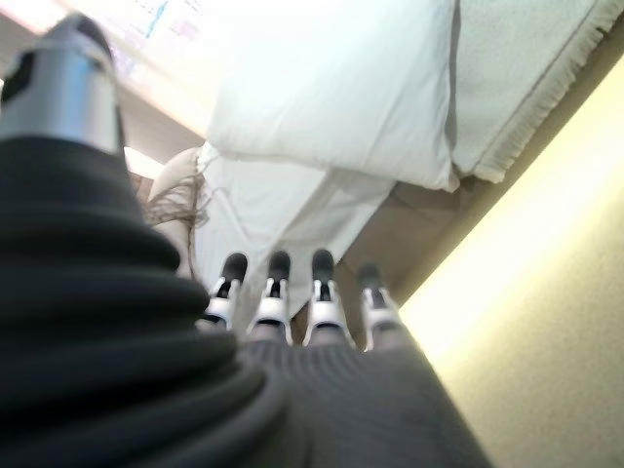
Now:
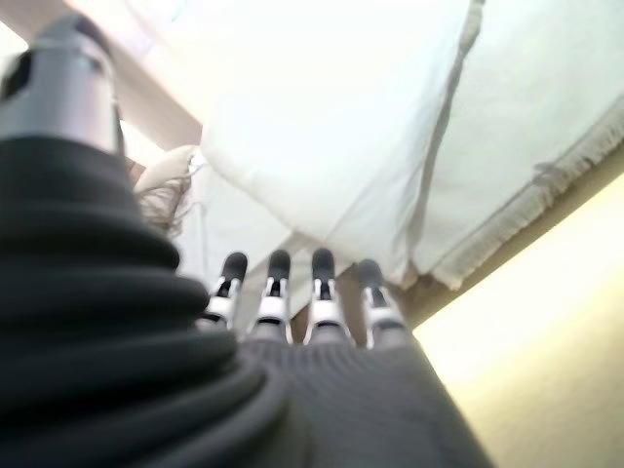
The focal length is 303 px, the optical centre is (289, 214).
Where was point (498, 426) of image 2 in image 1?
[565, 303]
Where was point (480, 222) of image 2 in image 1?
[512, 110]
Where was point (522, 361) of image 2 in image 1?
[573, 241]
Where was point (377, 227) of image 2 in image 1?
[415, 137]
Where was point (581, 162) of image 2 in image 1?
[594, 32]
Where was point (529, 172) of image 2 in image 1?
[549, 52]
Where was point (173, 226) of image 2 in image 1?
[198, 217]
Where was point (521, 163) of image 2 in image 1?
[539, 45]
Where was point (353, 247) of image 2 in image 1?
[394, 161]
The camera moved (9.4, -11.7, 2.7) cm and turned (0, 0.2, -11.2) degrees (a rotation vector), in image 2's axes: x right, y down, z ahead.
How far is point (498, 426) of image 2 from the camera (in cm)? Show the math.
Match in image 1: (565, 303)
Lens distortion: too large to triangulate
Depth by eye ≈ 55.1 cm
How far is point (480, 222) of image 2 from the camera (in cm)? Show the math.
Match in image 1: (512, 110)
Lens distortion: too large to triangulate
Depth by eye ≈ 52.3 cm
